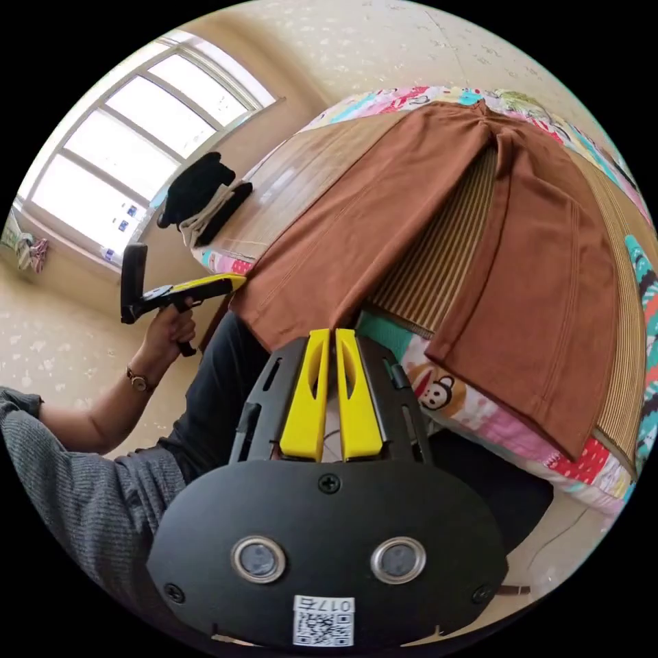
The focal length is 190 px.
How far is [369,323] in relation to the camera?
8.04 inches

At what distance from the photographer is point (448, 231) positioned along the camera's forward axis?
191 millimetres

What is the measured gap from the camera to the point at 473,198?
185 mm

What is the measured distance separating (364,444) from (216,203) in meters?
0.822

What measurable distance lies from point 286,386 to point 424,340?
0.146 meters

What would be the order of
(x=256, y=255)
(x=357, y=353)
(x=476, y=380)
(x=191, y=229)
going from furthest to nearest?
(x=191, y=229), (x=256, y=255), (x=476, y=380), (x=357, y=353)

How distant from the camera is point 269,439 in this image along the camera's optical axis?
0.060m

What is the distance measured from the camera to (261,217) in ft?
1.407

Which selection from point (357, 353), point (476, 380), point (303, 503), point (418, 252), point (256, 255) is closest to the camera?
point (303, 503)

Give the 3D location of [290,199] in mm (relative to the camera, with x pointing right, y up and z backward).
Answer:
(-95, 335, -392)

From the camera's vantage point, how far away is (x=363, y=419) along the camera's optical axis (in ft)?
0.222

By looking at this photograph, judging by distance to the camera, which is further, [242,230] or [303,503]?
[242,230]

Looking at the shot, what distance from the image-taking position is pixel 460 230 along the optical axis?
0.607 ft

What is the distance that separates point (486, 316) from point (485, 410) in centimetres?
8.9

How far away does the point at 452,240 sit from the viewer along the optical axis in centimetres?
18.7

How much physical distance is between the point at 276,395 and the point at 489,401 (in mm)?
178

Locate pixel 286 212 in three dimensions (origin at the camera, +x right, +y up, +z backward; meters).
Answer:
(-0.098, 0.283, -0.375)

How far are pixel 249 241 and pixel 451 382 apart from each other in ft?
1.576

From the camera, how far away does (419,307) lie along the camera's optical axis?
0.597 ft

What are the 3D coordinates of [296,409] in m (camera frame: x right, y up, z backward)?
(-0.013, -0.028, -0.071)

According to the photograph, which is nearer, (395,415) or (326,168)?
(395,415)

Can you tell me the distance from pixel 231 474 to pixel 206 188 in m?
0.844

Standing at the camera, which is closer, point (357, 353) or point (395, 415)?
point (395, 415)
